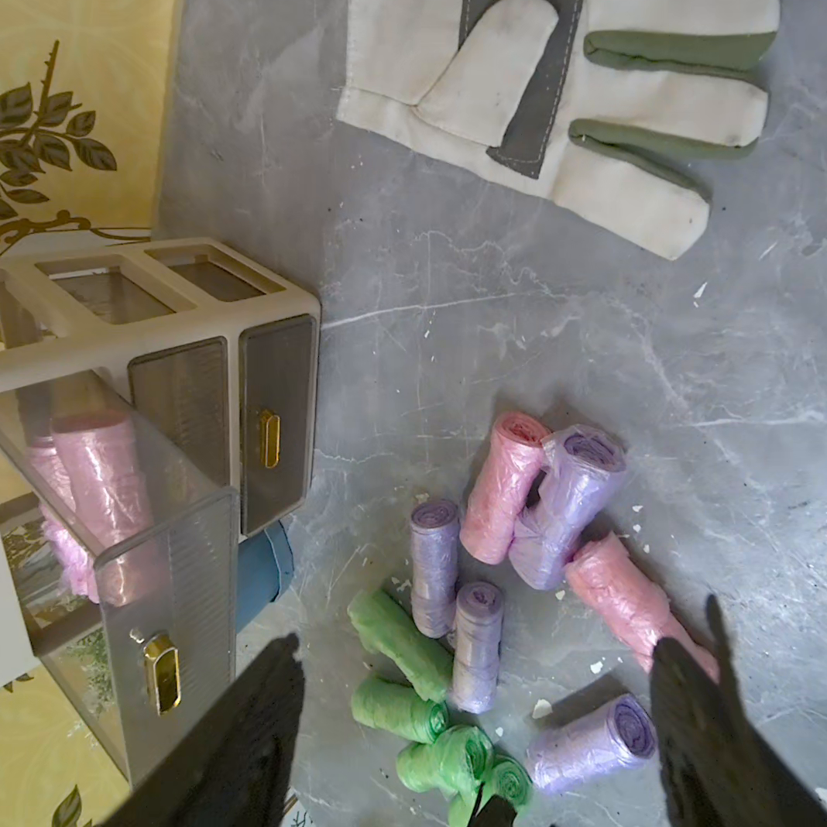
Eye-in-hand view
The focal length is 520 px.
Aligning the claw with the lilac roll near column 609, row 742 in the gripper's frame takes 9.3 cm to the right and 26.5 cm down.
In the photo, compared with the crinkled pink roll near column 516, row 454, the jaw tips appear lower.
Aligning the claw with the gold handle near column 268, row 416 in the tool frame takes 15.9 cm to the left and 13.2 cm down.
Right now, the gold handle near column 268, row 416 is 36.1 cm from the gripper tips.
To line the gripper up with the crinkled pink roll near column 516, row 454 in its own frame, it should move 3.1 cm to the right and 10.0 cm down.
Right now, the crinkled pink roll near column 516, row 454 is 22.9 cm from the gripper tips.
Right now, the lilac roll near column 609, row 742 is 31.5 cm from the gripper tips.
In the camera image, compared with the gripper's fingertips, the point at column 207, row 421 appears higher.
